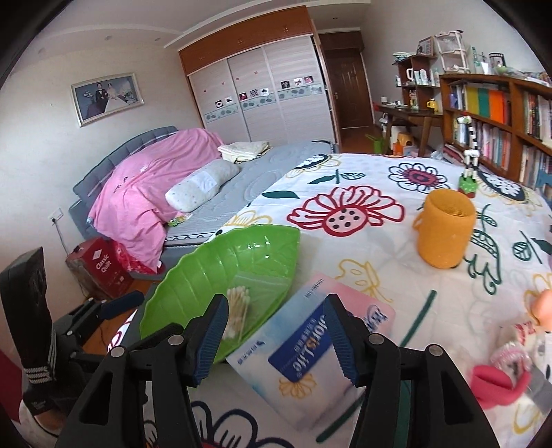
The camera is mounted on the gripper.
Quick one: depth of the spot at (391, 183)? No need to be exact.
about 38 centimetres
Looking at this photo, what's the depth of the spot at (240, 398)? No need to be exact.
about 16 centimetres
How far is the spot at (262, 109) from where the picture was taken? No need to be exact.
about 304 centimetres
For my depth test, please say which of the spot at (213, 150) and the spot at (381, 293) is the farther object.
the spot at (213, 150)
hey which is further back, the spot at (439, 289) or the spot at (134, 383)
the spot at (439, 289)
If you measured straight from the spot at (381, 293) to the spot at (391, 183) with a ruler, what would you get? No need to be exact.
about 27 centimetres
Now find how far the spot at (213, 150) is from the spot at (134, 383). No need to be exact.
about 233 centimetres
